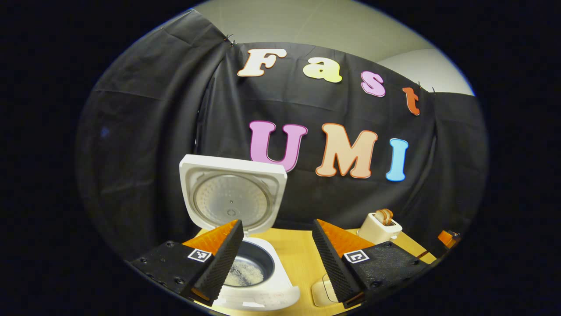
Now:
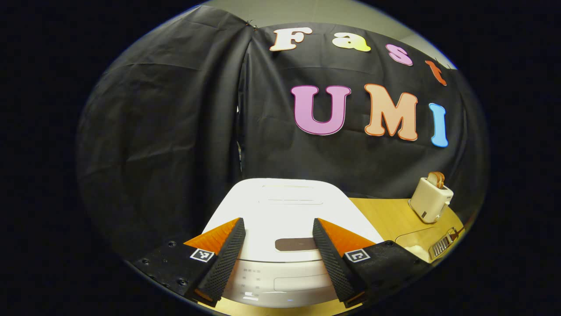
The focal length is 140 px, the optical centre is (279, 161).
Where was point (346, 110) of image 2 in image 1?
[300, 151]
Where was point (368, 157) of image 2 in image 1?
[318, 195]
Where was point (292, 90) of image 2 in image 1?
[251, 125]
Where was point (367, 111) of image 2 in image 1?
[320, 152]
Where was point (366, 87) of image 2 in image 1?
[324, 127]
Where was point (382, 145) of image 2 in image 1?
[332, 183]
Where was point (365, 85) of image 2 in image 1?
[323, 125]
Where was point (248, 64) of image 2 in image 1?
[211, 91]
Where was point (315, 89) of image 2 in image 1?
[273, 126]
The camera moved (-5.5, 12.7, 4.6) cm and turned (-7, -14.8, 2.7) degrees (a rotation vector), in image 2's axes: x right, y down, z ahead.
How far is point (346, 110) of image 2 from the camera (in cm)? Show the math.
In image 1: (300, 151)
Lens distortion: too large to triangulate
Estimated depth ≈ 58.0 cm
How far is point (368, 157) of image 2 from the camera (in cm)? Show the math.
In image 1: (318, 195)
Lens distortion: too large to triangulate
Estimated depth ≈ 60.4 cm
